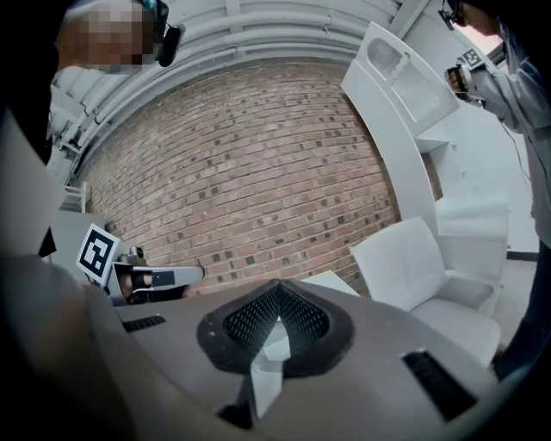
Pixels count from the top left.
Input: Which of these two is further from the camera: the spot at pixel [285, 233], the spot at pixel [396, 247]? Reply in plain English.
Output: Of the pair the spot at pixel [285, 233] and the spot at pixel [396, 247], the one farther out is the spot at pixel [285, 233].
Input: Estimate how far from the lens the spot at pixel [260, 197] is. Reply in plain English.
Output: The camera sees the spot at pixel [260, 197] at a depth of 0.672m.
Input: What's the camera's distance to the spot at pixel [237, 250]? Reply in plain English.
Output: In camera coordinates, the spot at pixel [237, 250] has a depth of 0.657m.
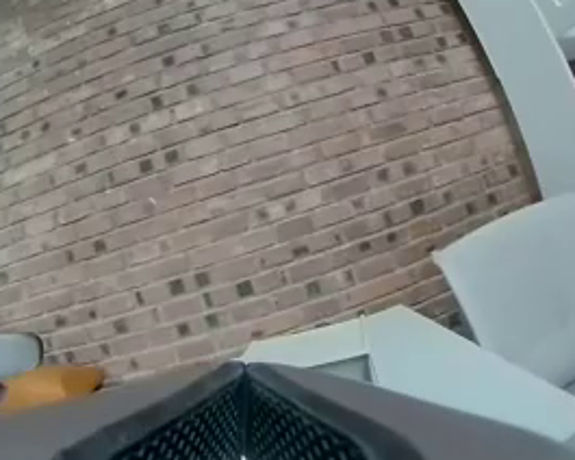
Input: Which of these two is further from the camera: the spot at pixel [406, 385], the spot at pixel [491, 346]? Reply in plain English.
Output: Of the pair the spot at pixel [406, 385] and the spot at pixel [491, 346], the one farther out is the spot at pixel [491, 346].
Input: Estimate how far from the lens the spot at pixel [515, 29] is. Reply in plain English.
Output: The camera sees the spot at pixel [515, 29] at a depth of 0.748m.
Input: What's the camera's distance to the spot at pixel [369, 313]? Reply in plain English.
Output: In camera coordinates, the spot at pixel [369, 313] has a depth of 0.912m.
